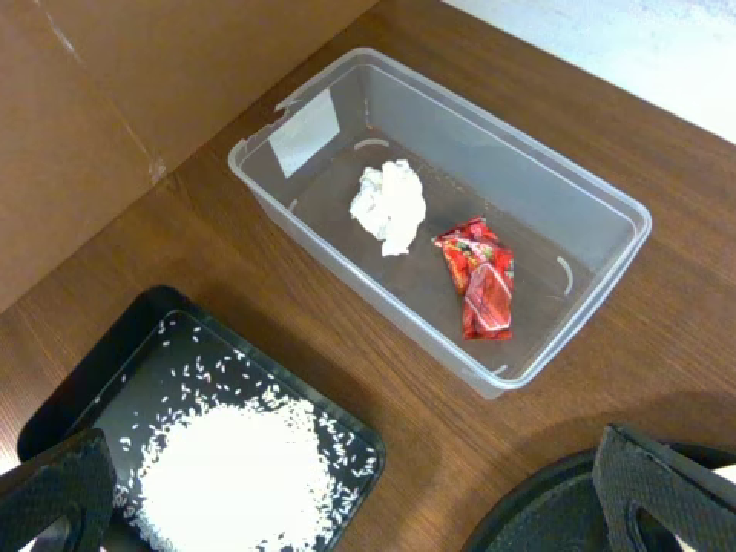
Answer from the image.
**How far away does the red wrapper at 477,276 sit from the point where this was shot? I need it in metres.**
0.437 metres.

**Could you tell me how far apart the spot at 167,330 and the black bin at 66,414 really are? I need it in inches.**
4.3 inches.

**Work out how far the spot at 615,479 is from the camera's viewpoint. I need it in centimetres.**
8.9 centimetres.

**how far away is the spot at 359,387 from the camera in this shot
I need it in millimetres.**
437 millimetres.

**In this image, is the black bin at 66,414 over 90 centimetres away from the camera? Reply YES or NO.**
NO.

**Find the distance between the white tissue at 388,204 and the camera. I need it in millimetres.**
484 millimetres.

